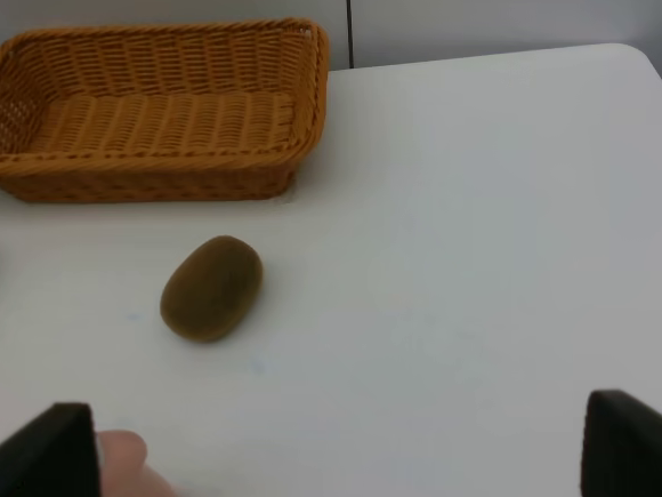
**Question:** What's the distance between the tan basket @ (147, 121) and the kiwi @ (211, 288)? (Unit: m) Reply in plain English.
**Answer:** The distance of the tan basket @ (147, 121) from the kiwi @ (211, 288) is about 0.257 m.

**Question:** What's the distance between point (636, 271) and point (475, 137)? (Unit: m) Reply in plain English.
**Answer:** The distance of point (636, 271) from point (475, 137) is about 0.176 m.

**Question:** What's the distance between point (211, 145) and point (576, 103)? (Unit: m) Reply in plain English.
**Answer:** The distance of point (211, 145) from point (576, 103) is about 0.320 m.

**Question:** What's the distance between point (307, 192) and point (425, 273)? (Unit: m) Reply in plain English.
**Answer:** The distance of point (307, 192) from point (425, 273) is about 0.125 m.

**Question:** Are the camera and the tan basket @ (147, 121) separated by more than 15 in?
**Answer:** Yes

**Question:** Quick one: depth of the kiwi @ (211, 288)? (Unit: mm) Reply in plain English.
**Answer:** Along the camera's viewing axis, the kiwi @ (211, 288) is 454 mm out.

